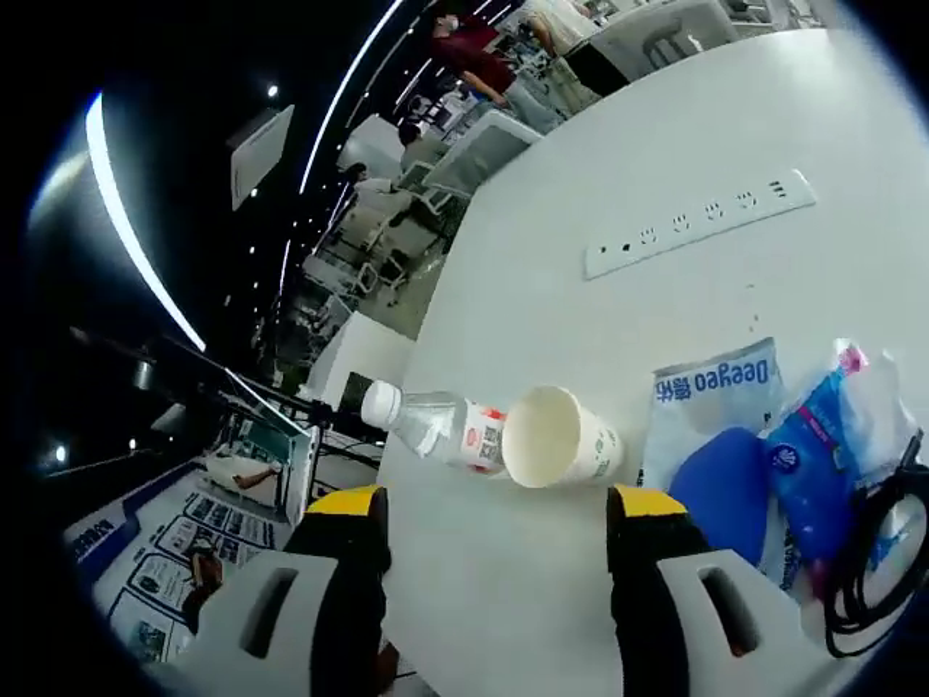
grip width for the bottle:
0.050 m
the paper cup range from camera:
0.201 m
est. distance the paper cup at x=559, y=443 to the bottle at x=443, y=427:
0.083 m
